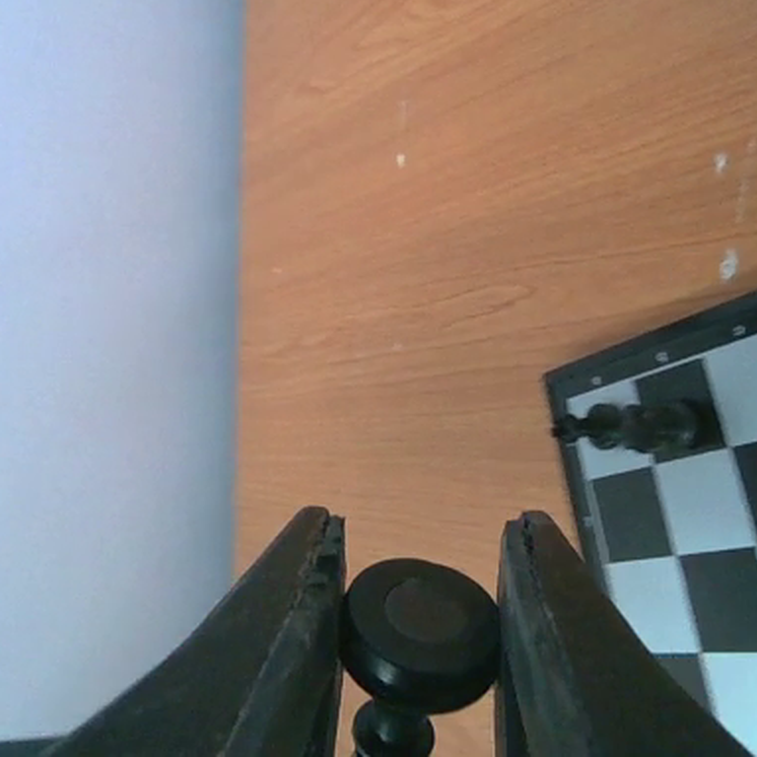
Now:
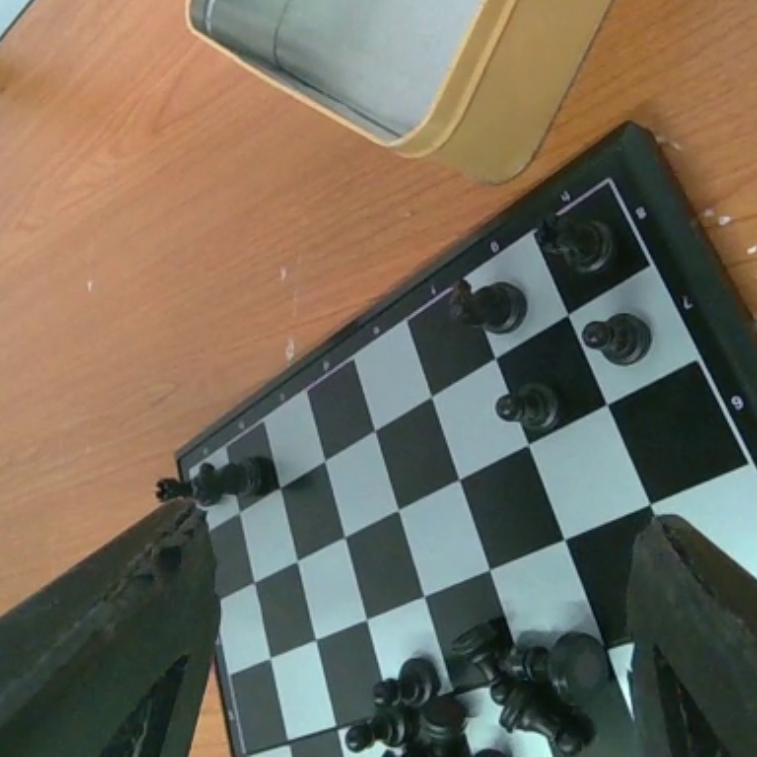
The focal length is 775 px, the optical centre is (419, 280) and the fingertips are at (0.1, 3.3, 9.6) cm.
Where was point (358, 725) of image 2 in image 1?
out of view
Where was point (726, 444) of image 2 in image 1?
out of view
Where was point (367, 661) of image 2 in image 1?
out of view
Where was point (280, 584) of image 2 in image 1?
[724, 568]
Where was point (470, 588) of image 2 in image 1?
out of view
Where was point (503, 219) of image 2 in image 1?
out of view
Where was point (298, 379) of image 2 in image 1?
out of view
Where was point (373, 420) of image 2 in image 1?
out of view
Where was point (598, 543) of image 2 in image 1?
out of view
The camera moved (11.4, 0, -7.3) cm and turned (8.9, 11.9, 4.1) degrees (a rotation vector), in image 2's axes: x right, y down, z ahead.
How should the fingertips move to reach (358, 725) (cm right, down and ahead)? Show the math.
Same point in image 1: out of view, so can't triangulate
Estimated depth ≈ 26.0 cm
Right of the camera ≈ -2.1 cm
Down from the camera ≈ 15.1 cm
From the fingertips = (right, down, depth) − fingertips = (-2.1, 15.1, 26.0) − (0.1, 3.3, 9.6) = (-2.2, 11.8, 16.4) cm
Between the fingers? no
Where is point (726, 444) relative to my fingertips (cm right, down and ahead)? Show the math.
Same point in image 1: out of view, so can't triangulate
Estimated depth ≈ 21.2 cm
Right of the camera = (x − centre x) × depth ÷ focal length = (726 − 419) × 21.2 ÷ 775 = 8.4 cm
Down from the camera = (y − centre y) × depth ÷ focal length = (444 − 280) × 21.2 ÷ 775 = 4.5 cm
From the fingertips = (right, down, depth) − fingertips = (8.4, 4.5, 21.2) − (0.1, 3.3, 9.6) = (8.3, 1.2, 11.6) cm
Between the fingers? no
